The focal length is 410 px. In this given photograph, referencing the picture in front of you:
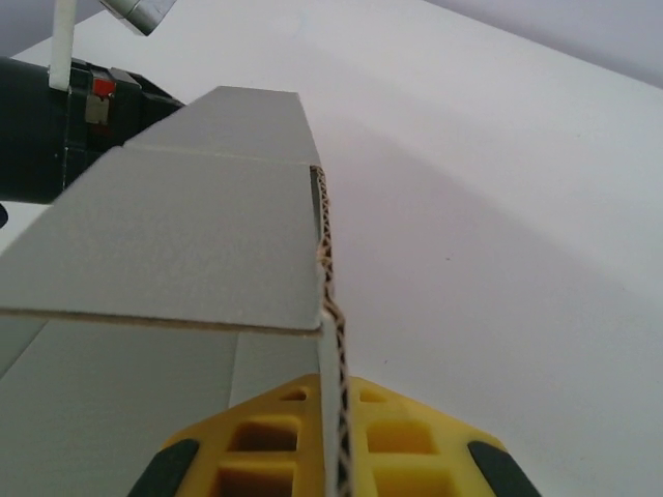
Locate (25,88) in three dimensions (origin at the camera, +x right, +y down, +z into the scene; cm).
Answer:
(-12.3, -6.4, 16.0)

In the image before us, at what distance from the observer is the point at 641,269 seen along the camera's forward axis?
0.29 m

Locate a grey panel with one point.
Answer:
(186, 249)

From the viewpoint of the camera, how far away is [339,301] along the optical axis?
0.30 meters

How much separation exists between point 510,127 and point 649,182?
0.396 feet

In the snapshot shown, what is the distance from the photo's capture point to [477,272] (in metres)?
0.30

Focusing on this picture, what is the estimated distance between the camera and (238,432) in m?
0.07

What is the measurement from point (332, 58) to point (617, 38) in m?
0.29

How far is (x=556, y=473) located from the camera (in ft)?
0.76

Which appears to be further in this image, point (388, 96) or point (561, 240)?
point (388, 96)

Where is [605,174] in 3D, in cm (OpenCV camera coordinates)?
(23.0, -6.2, 33.9)

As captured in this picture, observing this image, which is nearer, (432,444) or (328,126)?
(432,444)

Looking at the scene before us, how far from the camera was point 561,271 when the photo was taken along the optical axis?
0.30 m

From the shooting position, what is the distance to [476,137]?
37.3cm

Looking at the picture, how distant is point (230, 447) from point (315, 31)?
51.3 centimetres

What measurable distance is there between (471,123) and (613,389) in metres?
0.25

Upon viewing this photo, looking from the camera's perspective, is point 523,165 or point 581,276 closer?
point 581,276

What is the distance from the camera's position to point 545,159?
0.35 meters
